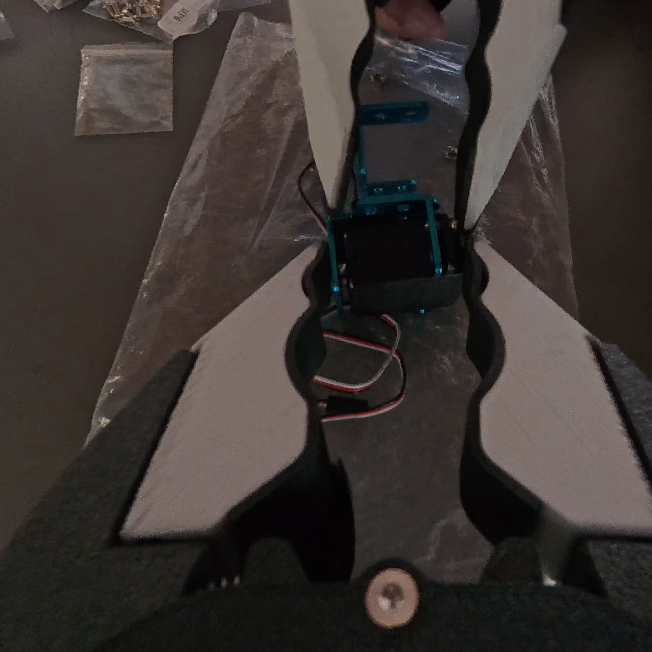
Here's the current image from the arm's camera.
> Guess how far pixel (x=429, y=441) is from the lens. (in centimetres) Digits only.
17.0
> Which is closer to the camera if you compare pixel (x=157, y=457) and pixel (x=595, y=327)?
pixel (x=157, y=457)
> Depth estimate for pixel (x=83, y=251), please. (in centimetres) Digits only.
20.0
> Can you tell me whether pixel (x=36, y=466) or pixel (x=318, y=49) is closer to the camera?
pixel (x=318, y=49)
> Judging from the image, how far is pixel (x=447, y=348) from pixel (x=429, y=441)? (in centimetres) Digits only.
3.6
> What's the z-distance of pixel (x=447, y=348) from the camera? (in centimetres) Digits only.
18.2
